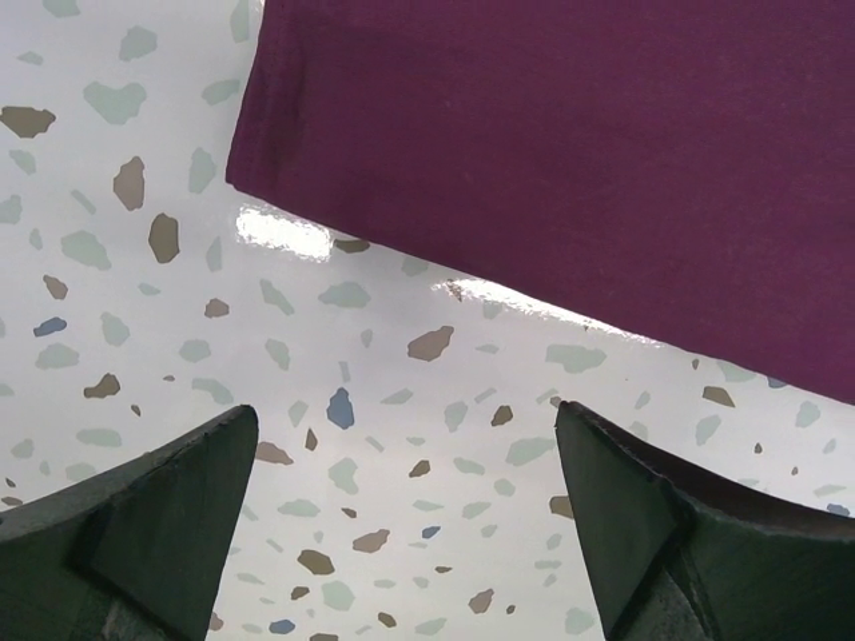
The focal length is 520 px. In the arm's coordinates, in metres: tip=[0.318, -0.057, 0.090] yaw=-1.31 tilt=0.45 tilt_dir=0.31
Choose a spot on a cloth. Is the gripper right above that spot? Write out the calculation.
Cloth: at (575, 160)
Spot straight below the gripper: (418, 313)
Gap right in the image: about 0.058 m
Gap up in the image: about 0.063 m
Image right, in the arm's axes = (cos(yaw), sin(yaw)) = (cos(-1.31), sin(-1.31)) = (0.258, -0.966)
Image up, in the arm's axes = (-sin(yaw), cos(yaw)) = (0.966, 0.258)
Move = gap right * image right + gap up * image up = 0.058 * (0.258, -0.966) + 0.063 * (0.966, 0.258) = (0.076, -0.040) m
Target = tip + move = (0.318, -0.057) + (0.076, -0.040) = (0.394, -0.097) m
Length of the move = sqrt(0.076^2 + (-0.040)^2) = 0.086 m
Lined up (within 0.02 m)? 0.086 >= 0.02, so no
